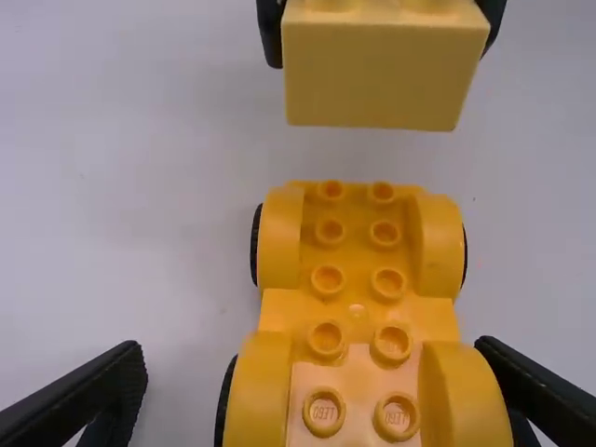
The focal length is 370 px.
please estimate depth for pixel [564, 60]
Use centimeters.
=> Roughly 21.0 cm
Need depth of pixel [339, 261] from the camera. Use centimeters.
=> Roughly 10.4 cm
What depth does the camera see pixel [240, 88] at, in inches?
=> Roughly 7.6 in
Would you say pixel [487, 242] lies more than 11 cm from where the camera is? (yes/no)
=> Yes
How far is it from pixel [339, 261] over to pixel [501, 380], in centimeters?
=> Roughly 4.8 cm
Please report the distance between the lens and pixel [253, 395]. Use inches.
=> Roughly 2.8 in
